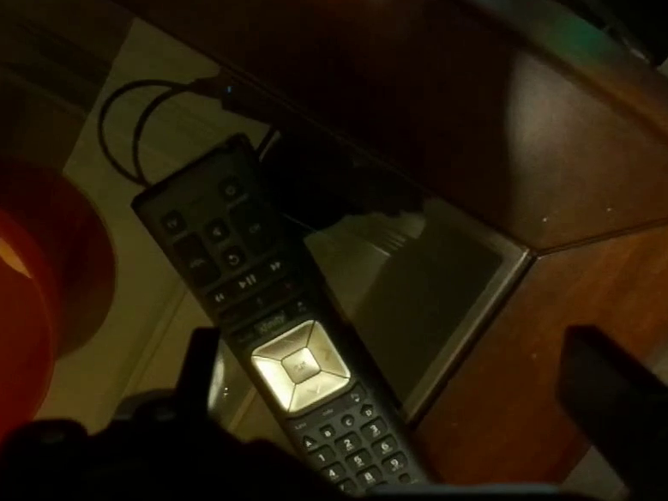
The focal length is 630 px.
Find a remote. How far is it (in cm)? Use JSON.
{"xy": [209, 216], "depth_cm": 25.3}
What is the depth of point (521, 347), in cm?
29.1
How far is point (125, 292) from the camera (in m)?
0.356
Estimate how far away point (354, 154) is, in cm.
27.1
